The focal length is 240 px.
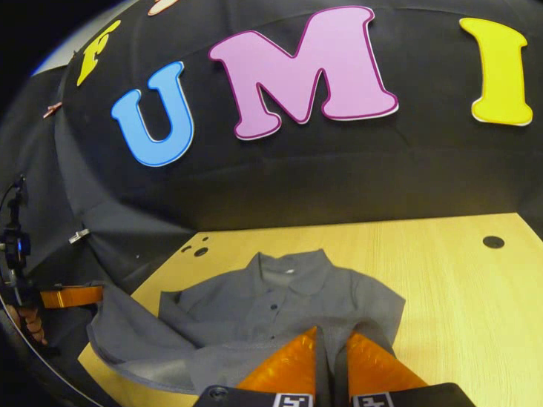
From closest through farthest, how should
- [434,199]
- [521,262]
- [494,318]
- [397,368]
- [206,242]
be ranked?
[397,368], [494,318], [521,262], [434,199], [206,242]

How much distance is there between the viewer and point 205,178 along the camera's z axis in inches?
26.13

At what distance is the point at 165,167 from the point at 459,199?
0.822 metres

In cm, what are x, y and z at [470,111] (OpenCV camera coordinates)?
(37.2, -22.9, 31.6)

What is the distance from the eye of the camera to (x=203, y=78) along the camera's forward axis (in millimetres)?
475

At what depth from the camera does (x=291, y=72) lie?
410 millimetres

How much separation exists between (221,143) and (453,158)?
541mm

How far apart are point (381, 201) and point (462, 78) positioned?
1.264 feet

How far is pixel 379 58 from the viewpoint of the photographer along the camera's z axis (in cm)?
33.4

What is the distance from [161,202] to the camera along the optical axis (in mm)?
795

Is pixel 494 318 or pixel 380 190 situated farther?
pixel 380 190

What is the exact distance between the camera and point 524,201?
0.351 metres

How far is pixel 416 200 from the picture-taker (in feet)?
1.632

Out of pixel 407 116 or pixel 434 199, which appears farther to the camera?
pixel 434 199

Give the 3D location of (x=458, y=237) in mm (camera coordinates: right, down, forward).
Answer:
(409, 77, 401)

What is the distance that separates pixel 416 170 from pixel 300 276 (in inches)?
14.42

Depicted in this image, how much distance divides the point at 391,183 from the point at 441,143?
0.161m

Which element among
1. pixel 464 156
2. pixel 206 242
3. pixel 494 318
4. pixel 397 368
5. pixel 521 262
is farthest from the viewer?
pixel 206 242

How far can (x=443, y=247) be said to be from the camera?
1.302 feet

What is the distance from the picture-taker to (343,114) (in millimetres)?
432

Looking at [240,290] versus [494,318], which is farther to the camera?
[240,290]

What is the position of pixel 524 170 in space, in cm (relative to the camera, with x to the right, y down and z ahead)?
(57.7, -12.0, 31.4)

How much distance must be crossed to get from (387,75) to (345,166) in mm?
247
